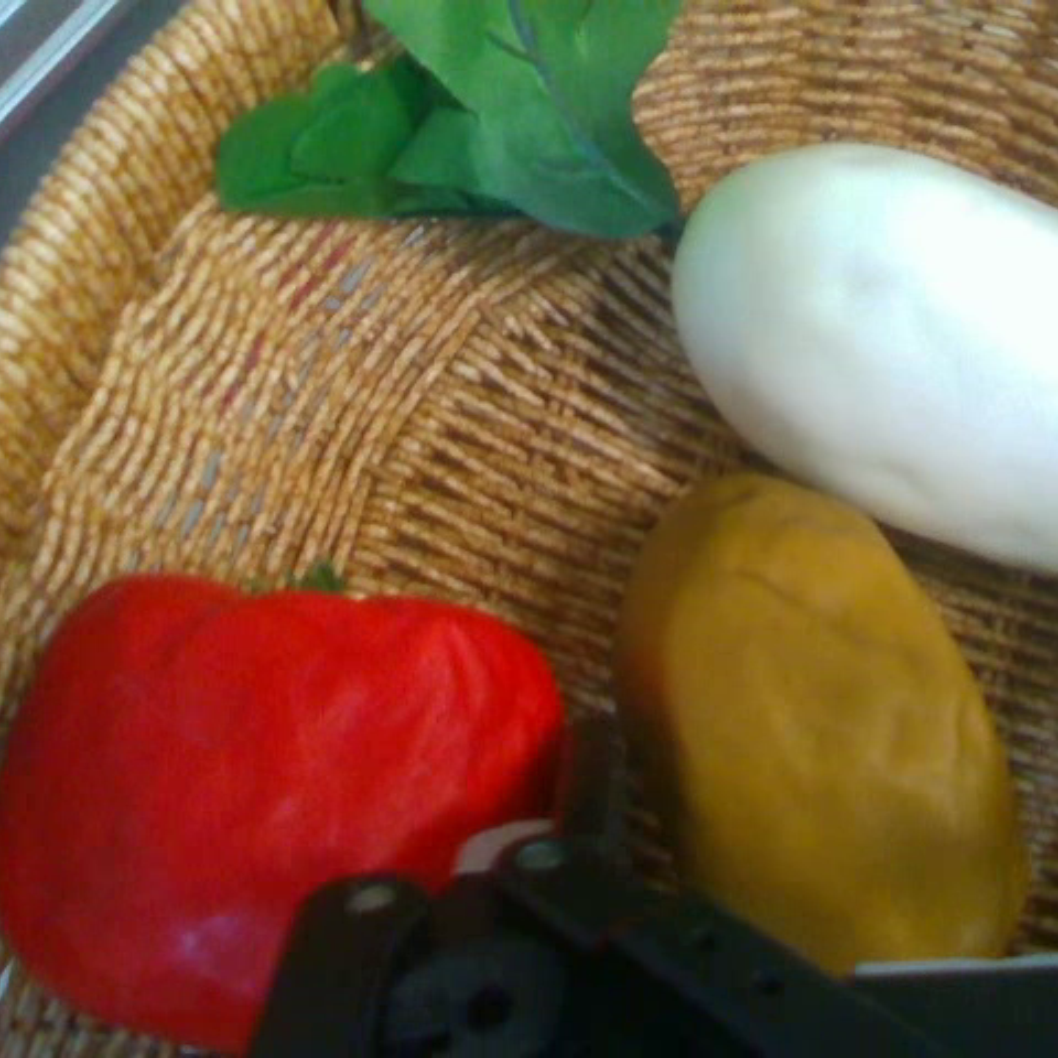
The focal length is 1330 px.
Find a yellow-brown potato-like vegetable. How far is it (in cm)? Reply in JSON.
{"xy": [821, 706], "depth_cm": 18.8}
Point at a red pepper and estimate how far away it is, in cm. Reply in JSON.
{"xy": [250, 796], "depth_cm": 16.8}
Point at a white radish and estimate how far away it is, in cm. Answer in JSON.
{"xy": [997, 364], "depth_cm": 20.9}
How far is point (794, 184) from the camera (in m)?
0.218
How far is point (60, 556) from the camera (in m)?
0.201
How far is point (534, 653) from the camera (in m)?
0.198
